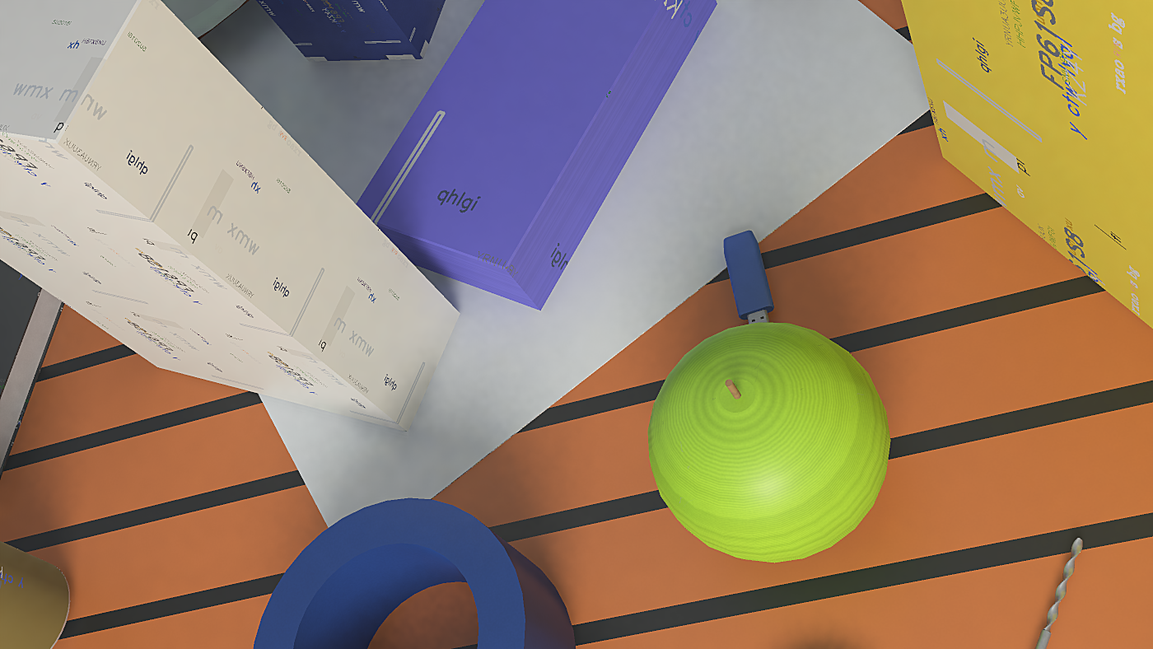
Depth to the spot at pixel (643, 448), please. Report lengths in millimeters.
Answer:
530 millimetres.
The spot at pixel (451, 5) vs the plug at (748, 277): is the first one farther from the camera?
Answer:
Yes.
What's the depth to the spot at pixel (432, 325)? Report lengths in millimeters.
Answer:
578 millimetres.
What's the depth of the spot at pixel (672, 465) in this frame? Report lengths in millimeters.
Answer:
447 millimetres.
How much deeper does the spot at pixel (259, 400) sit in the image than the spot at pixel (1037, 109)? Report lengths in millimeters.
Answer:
191 millimetres.
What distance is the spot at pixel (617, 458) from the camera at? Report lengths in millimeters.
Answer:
532 millimetres.
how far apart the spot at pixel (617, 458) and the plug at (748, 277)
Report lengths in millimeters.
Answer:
91 millimetres.
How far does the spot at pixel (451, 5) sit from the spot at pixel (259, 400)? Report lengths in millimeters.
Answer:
230 millimetres.
